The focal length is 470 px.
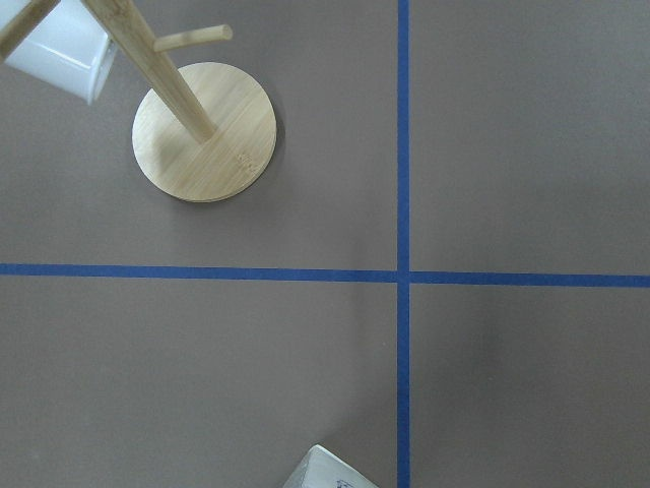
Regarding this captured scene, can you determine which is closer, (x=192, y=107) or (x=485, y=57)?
(x=192, y=107)

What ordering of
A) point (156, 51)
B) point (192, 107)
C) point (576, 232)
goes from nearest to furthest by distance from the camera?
point (156, 51) → point (192, 107) → point (576, 232)

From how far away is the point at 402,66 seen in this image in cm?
42.3

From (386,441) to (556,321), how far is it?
16.8 centimetres

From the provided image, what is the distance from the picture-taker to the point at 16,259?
414 mm

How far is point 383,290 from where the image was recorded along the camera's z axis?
15.54 inches

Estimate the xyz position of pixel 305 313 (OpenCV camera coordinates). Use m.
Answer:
(-0.017, 0.056, 0.395)

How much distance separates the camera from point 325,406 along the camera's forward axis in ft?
1.257

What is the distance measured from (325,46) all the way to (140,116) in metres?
0.177

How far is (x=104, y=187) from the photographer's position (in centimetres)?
42.1

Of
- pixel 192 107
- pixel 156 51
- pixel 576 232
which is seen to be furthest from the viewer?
pixel 576 232

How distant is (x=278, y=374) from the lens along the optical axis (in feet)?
1.275

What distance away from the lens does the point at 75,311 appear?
1.329 ft

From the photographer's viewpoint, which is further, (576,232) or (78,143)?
(78,143)

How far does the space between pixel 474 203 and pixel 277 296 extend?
0.605 ft

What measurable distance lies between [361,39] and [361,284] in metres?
0.222

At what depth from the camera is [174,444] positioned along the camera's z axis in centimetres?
38.5

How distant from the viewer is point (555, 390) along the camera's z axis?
14.81 inches

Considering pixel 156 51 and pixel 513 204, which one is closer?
pixel 156 51

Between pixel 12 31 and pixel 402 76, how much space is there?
0.302 meters

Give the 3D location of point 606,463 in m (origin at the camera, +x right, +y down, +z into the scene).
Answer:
(0.219, 0.169, 0.366)

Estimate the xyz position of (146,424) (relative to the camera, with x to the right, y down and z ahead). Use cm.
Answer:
(-14.7, 14.6, 38.8)

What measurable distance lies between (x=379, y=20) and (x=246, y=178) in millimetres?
190
